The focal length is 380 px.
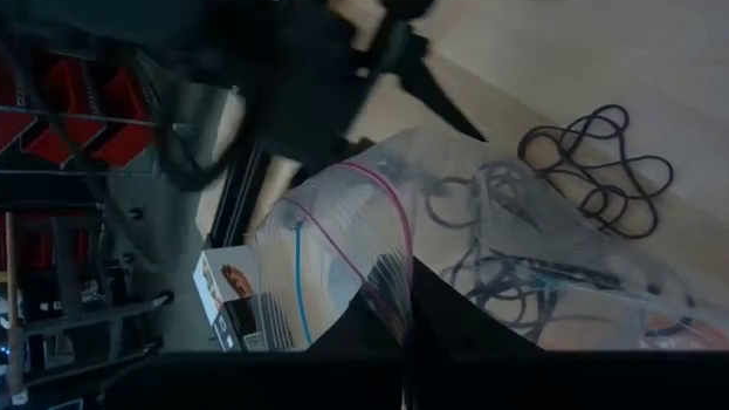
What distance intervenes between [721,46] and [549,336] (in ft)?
0.61

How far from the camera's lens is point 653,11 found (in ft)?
0.70

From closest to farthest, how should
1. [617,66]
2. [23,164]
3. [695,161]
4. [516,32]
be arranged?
[695,161] < [617,66] < [516,32] < [23,164]

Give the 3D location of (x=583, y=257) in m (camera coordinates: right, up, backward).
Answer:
(0.136, -0.032, -0.232)

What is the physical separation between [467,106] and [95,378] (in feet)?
12.99

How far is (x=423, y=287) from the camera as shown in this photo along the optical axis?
0.277ft

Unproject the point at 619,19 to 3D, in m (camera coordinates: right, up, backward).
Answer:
(0.156, 0.113, -0.227)

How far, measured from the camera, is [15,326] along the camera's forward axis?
8.584ft

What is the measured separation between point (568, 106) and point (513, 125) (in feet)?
0.13

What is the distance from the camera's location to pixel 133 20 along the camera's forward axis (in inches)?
6.00

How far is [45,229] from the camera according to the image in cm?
334.4

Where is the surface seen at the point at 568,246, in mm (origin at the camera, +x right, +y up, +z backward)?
(129, -26, -237)

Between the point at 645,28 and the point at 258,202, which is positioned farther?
the point at 258,202

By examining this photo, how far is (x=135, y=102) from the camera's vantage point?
2.51 meters

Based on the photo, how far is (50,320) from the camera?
2.62m

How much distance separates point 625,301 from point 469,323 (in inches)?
8.15

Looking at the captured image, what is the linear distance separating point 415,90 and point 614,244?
15.4 cm

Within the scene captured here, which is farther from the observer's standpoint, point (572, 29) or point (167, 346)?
point (167, 346)

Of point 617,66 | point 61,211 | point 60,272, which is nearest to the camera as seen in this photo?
point 617,66

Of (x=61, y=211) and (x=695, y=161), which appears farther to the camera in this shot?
(x=61, y=211)

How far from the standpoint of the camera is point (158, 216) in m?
3.26

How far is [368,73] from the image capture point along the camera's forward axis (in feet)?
0.71

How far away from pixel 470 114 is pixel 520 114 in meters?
0.04
